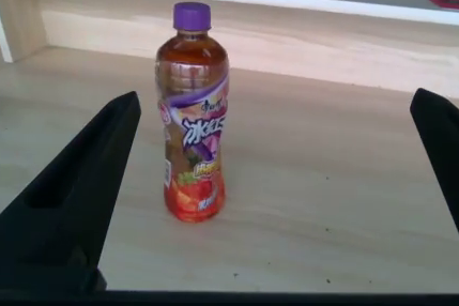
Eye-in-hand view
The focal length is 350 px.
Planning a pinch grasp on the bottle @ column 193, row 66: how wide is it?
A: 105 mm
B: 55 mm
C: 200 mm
B: 55 mm
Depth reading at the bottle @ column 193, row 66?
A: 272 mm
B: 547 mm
A: 272 mm
